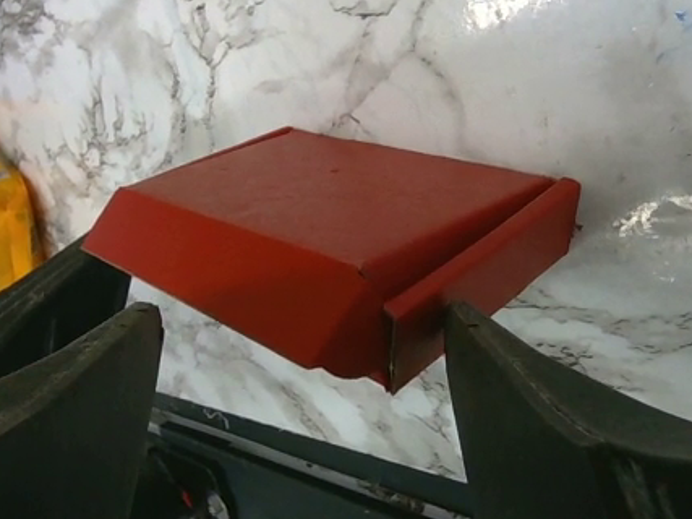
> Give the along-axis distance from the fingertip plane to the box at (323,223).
For the fingertips to be even with the box at (323,223), the arm must advance 0.025m.
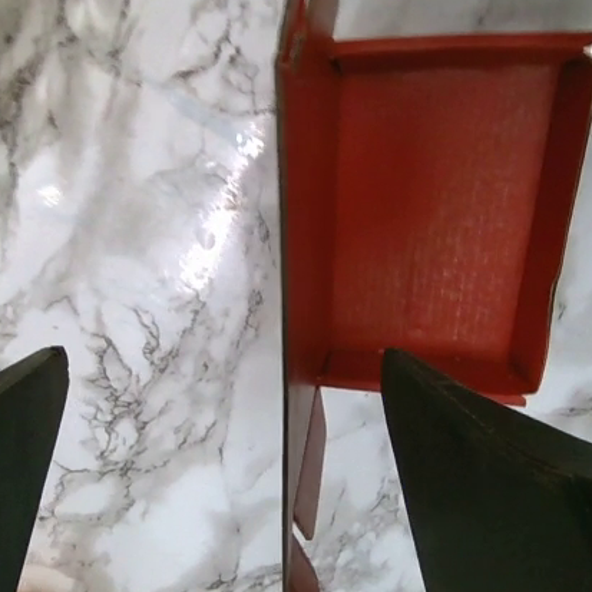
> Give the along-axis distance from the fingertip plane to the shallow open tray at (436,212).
For the fingertips to be even with the shallow open tray at (436,212), the arm must advance 0.082m.
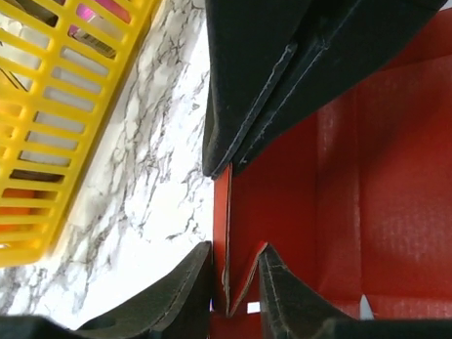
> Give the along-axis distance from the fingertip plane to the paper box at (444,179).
For the fingertips to be even with the paper box at (444,179), the arm must advance 0.039m.
